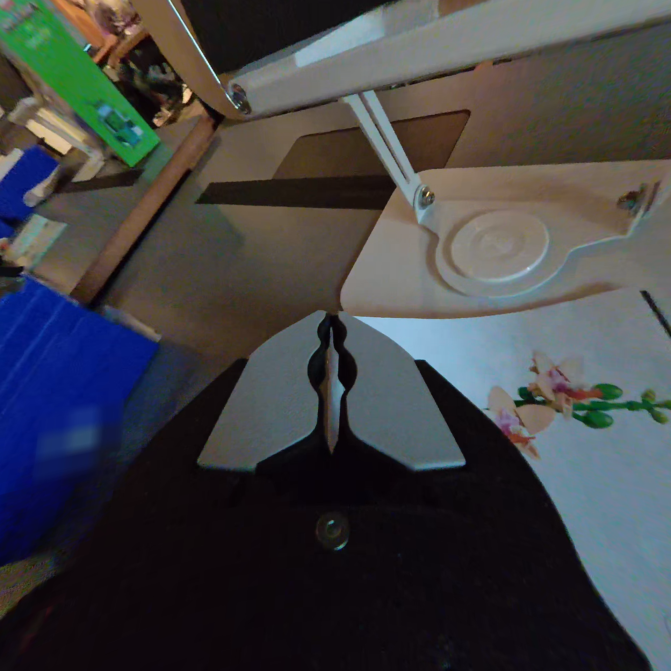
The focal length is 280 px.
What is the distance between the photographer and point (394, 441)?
6.9cm

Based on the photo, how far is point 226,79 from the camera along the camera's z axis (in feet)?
0.456

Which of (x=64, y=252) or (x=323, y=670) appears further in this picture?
(x=64, y=252)

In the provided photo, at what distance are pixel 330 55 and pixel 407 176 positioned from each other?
134mm

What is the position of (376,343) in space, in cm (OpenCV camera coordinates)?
(1.5, 0.3, 10.2)

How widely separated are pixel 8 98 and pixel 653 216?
1.264 meters

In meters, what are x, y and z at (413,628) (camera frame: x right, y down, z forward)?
(0.011, 0.041, 0.039)

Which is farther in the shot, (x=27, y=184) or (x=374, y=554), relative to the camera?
(x=27, y=184)

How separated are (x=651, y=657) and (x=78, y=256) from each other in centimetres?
82.4

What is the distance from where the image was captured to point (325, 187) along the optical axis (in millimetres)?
345

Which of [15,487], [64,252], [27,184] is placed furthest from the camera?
[27,184]

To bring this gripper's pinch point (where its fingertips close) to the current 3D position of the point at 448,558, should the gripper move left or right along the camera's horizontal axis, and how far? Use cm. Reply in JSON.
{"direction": "right", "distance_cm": 2.0}

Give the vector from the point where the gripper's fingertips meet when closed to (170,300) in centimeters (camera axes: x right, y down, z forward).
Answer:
(-23.4, -4.0, 25.8)

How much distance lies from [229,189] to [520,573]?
0.538 meters

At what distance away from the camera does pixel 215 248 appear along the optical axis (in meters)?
0.405

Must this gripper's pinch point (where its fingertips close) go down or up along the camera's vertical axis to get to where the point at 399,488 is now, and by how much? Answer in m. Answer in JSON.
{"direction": "down", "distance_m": 0.042}

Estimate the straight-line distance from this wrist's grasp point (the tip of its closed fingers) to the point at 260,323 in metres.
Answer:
0.175

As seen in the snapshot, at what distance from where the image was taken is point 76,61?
0.497 m

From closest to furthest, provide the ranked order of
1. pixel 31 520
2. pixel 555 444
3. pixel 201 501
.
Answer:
pixel 201 501
pixel 555 444
pixel 31 520

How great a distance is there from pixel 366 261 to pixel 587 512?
0.221 meters

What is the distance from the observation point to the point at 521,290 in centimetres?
18.7

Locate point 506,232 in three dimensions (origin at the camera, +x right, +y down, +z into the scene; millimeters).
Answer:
(124, -74, 204)

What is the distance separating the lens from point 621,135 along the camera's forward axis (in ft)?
0.678

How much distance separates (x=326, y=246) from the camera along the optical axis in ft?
0.989

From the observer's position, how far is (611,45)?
0.792 feet

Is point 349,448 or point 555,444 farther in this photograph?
point 555,444

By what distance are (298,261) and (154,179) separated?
429 millimetres
